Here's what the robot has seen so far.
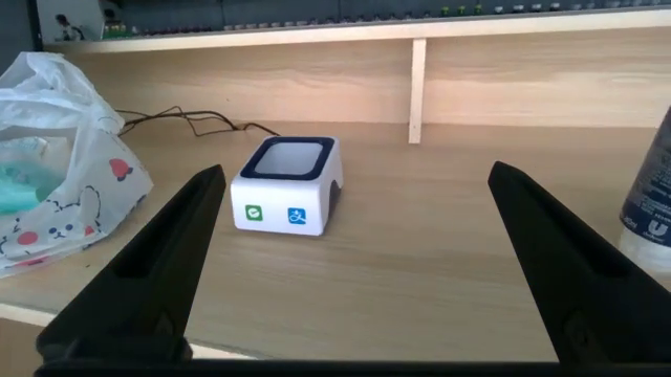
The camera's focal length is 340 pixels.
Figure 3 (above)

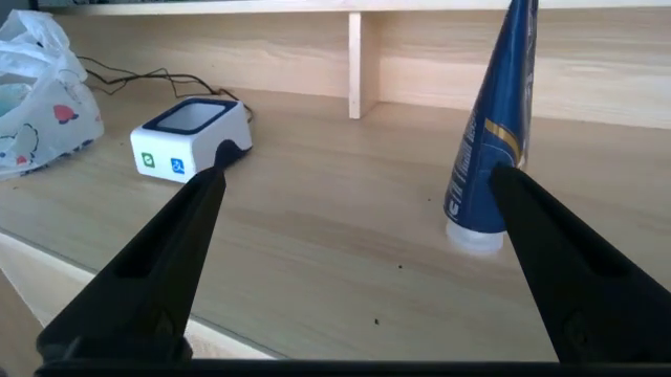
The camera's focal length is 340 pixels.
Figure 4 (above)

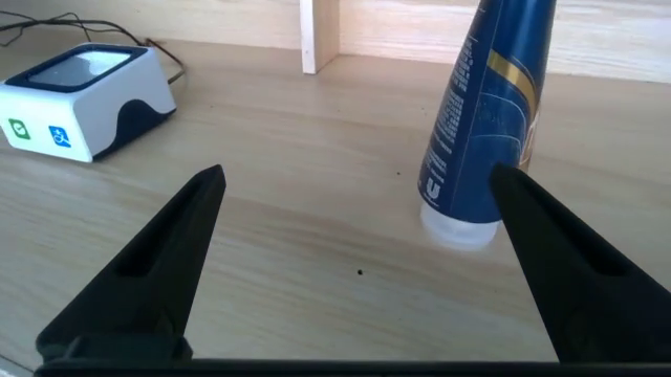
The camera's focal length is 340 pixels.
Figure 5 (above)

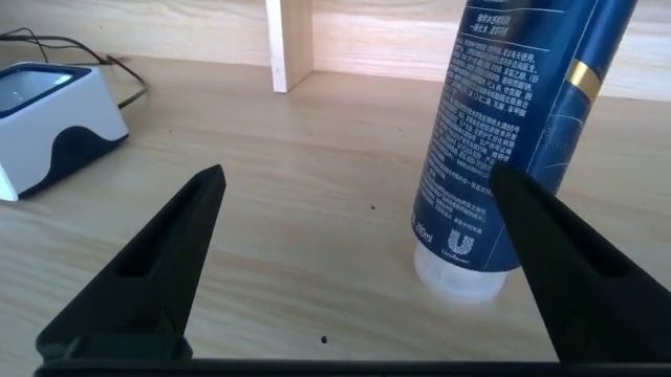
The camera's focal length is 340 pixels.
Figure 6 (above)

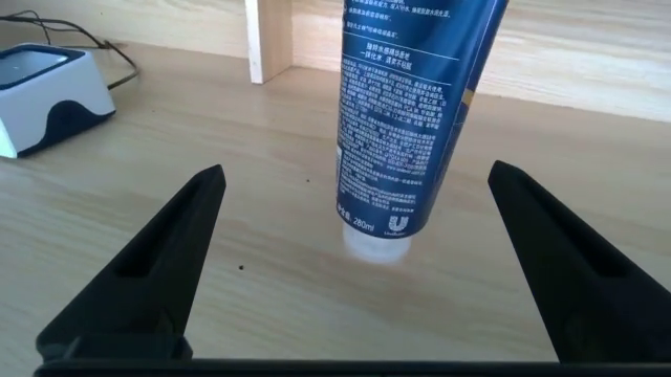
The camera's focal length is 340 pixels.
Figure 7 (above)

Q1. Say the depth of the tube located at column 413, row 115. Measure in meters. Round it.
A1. 0.16m.

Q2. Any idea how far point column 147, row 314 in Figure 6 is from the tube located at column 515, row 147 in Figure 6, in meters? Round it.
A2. 0.13m.

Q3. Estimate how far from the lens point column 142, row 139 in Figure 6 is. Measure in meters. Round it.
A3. 0.34m.

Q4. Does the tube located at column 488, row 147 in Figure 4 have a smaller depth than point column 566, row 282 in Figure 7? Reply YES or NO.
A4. NO.

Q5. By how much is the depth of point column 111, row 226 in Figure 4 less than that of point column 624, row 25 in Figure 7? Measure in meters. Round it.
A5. 0.06m.

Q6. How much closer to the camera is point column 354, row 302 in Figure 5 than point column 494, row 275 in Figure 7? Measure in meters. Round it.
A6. 0.04m.

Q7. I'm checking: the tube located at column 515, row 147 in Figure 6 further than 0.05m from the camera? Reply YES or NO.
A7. YES.

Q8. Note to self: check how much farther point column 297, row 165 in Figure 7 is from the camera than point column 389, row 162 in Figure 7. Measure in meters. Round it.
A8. 0.15m.

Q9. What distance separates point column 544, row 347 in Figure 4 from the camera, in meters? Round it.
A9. 0.21m.

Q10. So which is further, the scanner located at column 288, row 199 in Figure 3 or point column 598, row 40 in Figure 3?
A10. Point column 598, row 40 in Figure 3.

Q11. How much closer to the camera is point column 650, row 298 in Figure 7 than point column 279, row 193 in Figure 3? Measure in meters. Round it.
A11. 0.27m.

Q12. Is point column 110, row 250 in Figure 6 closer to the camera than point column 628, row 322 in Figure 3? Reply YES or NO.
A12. NO.

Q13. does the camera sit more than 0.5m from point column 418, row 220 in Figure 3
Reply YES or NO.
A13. NO.

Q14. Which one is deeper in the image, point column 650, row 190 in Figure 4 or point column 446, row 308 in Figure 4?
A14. Point column 650, row 190 in Figure 4.

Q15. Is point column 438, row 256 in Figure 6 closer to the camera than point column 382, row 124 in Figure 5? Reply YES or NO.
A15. YES.

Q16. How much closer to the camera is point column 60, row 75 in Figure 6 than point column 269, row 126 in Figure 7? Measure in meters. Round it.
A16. 0.09m.

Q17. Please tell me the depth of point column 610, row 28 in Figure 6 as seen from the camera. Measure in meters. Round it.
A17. 0.11m.

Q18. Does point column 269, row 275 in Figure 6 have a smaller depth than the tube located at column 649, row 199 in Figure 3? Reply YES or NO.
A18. YES.

